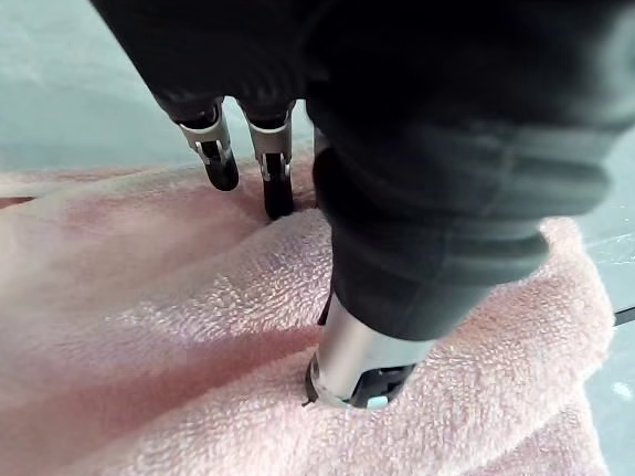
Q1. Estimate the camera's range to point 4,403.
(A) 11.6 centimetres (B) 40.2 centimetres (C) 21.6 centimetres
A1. A

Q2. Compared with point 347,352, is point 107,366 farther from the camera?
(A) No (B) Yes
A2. B

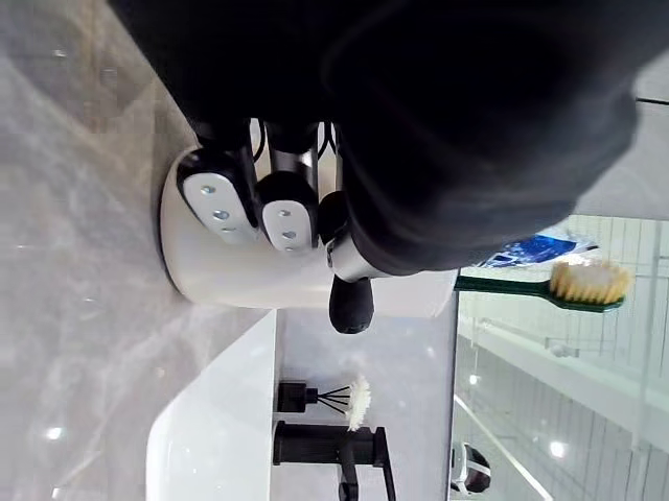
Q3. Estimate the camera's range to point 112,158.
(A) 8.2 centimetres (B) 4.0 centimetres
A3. A

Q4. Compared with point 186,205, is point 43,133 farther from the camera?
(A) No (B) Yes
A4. A

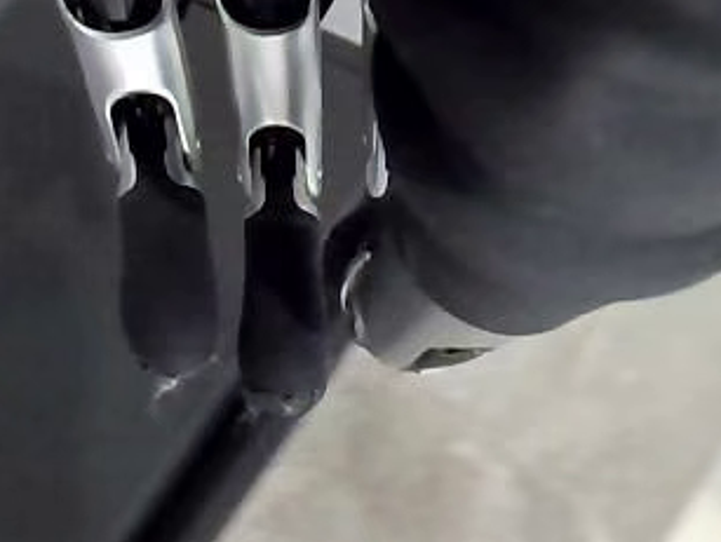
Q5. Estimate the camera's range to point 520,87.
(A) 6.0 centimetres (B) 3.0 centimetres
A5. A

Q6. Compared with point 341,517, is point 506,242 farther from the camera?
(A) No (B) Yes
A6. A

